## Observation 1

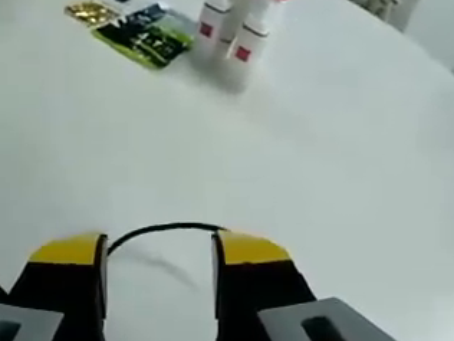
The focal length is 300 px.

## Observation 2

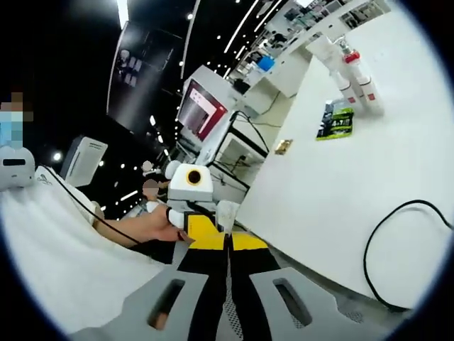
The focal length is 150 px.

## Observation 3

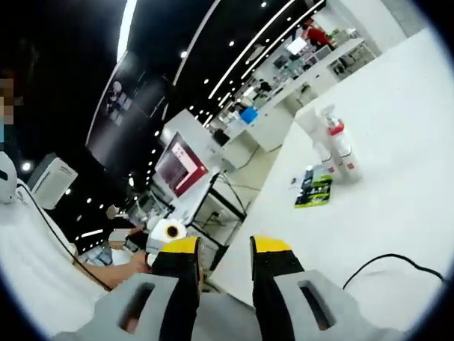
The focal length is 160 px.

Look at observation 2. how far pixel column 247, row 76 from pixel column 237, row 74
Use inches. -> 75.1 inches.
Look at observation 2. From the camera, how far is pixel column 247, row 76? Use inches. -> 118.0 inches.
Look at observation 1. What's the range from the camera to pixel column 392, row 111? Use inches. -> 18.7 inches.
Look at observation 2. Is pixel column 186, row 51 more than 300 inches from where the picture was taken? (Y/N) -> N.
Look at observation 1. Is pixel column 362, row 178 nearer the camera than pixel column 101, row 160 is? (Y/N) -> N.
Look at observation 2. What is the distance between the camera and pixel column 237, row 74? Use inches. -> 177.8 inches.
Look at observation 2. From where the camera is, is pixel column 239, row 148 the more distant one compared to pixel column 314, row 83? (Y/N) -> Y.
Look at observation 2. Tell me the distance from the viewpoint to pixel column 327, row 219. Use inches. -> 7.8 inches.
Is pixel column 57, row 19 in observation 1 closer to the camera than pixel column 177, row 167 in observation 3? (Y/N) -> Y.
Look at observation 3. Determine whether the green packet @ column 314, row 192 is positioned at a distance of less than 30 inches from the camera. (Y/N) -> Y.
